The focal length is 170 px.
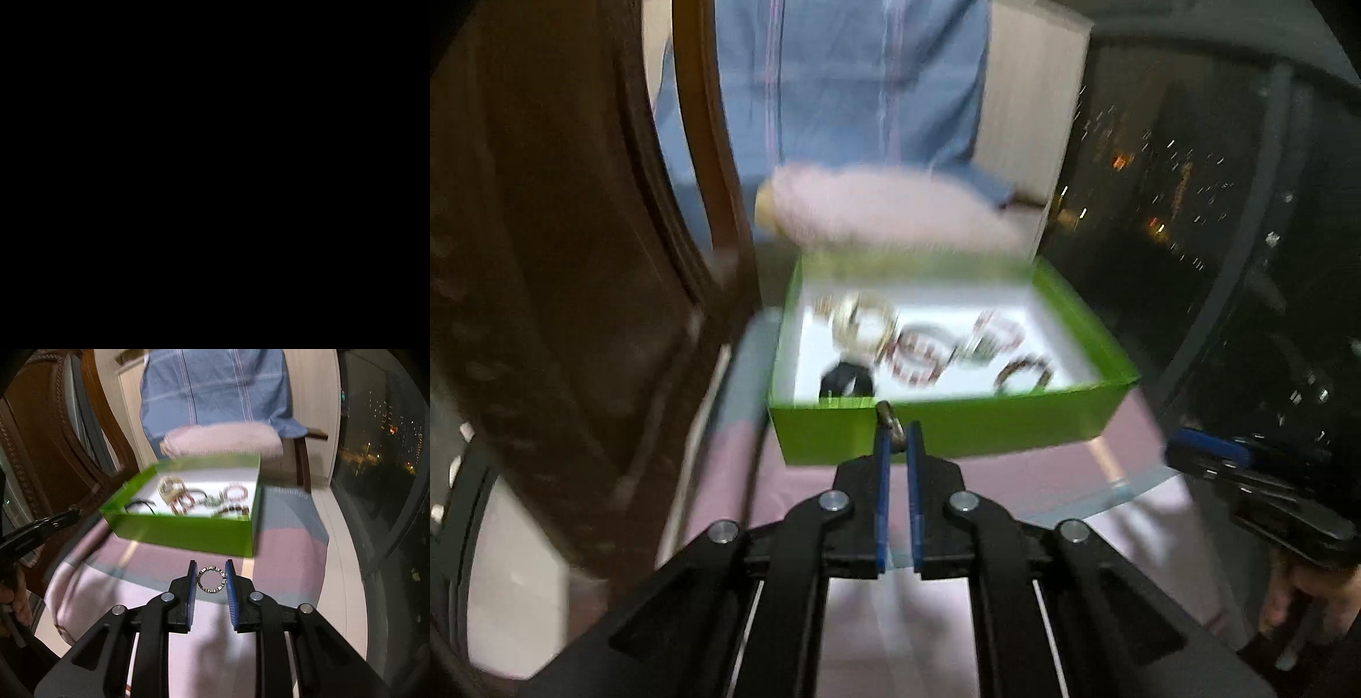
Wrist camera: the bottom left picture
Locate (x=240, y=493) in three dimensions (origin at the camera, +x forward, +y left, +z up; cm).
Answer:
(33.3, -5.8, 6.2)

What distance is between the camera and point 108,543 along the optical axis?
0.295 m

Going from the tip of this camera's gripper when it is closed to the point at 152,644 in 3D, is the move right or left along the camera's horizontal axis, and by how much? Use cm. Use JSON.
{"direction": "left", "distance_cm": 2.4}

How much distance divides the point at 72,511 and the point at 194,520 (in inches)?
6.41

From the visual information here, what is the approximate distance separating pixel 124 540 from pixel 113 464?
117.6cm

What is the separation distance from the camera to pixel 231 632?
0.502 feet

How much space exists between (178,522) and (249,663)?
0.191 m

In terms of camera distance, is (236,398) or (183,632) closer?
(183,632)

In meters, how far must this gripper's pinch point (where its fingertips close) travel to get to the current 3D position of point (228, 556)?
0.104

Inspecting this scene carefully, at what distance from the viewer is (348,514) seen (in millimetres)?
740

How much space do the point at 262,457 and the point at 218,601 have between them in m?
0.329

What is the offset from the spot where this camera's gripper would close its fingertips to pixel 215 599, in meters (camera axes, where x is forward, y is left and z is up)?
(0.057, -0.003, -0.056)

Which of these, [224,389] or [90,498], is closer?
[90,498]

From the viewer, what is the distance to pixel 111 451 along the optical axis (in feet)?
3.478

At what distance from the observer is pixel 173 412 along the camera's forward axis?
84.0 centimetres

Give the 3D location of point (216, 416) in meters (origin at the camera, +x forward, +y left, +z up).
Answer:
(0.834, -0.023, 0.641)

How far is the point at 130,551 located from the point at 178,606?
237mm

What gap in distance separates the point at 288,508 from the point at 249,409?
2.700 ft

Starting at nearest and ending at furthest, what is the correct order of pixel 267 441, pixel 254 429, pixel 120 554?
pixel 120 554, pixel 267 441, pixel 254 429

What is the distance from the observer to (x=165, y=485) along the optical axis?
370 millimetres

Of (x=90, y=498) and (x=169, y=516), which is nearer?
(x=169, y=516)

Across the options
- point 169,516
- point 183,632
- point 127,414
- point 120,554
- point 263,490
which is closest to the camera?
point 183,632

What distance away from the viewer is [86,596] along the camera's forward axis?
20.3cm

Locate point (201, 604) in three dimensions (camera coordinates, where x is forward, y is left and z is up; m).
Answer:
(0.184, 0.014, -0.098)

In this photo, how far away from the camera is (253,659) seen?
124 millimetres

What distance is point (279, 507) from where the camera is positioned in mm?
280

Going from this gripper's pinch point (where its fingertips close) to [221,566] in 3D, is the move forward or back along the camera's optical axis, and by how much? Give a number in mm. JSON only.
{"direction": "forward", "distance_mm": 90}
